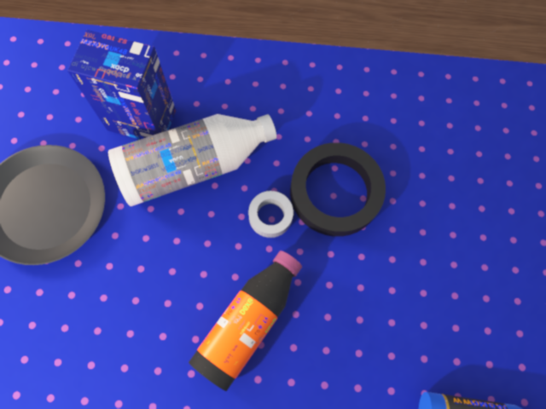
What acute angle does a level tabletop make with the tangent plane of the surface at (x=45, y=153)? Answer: 30 deg
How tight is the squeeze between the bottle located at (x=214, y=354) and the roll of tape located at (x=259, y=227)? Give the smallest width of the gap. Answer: 2.3 centimeters
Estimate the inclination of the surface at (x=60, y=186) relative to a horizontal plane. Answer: 0 deg
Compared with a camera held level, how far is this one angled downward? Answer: 72 deg
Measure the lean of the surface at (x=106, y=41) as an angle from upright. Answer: 90 deg
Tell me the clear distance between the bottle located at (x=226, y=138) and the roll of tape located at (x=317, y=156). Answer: 3.7 centimeters
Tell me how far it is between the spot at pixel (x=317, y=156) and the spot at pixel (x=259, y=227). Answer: 10.9 centimeters
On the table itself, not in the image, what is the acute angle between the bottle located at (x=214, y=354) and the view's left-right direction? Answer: 55 deg
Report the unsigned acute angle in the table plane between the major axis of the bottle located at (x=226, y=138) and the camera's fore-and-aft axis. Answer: 64 deg
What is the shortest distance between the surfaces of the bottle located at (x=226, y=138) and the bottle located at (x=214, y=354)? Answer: 10.8 centimeters
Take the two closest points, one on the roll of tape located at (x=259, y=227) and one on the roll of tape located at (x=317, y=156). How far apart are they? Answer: 0.4 centimeters
